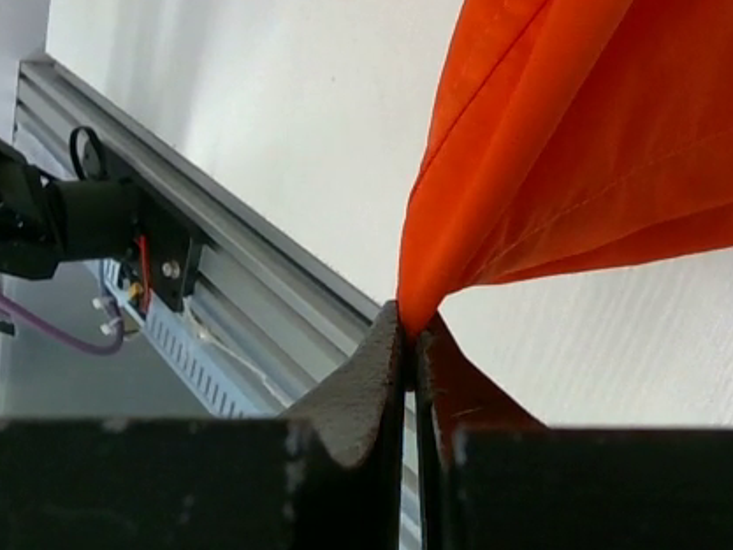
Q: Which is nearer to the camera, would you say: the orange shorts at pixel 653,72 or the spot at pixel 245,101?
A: The orange shorts at pixel 653,72.
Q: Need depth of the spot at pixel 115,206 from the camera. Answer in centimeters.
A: Approximately 50.6 centimeters.
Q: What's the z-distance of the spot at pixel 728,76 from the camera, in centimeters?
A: Approximately 15.4 centimeters.
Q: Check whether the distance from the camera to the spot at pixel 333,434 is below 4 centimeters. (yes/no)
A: No.
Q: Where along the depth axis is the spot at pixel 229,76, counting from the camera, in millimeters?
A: Approximately 455 millimeters.
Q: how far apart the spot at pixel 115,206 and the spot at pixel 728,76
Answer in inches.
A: Approximately 17.4 inches.
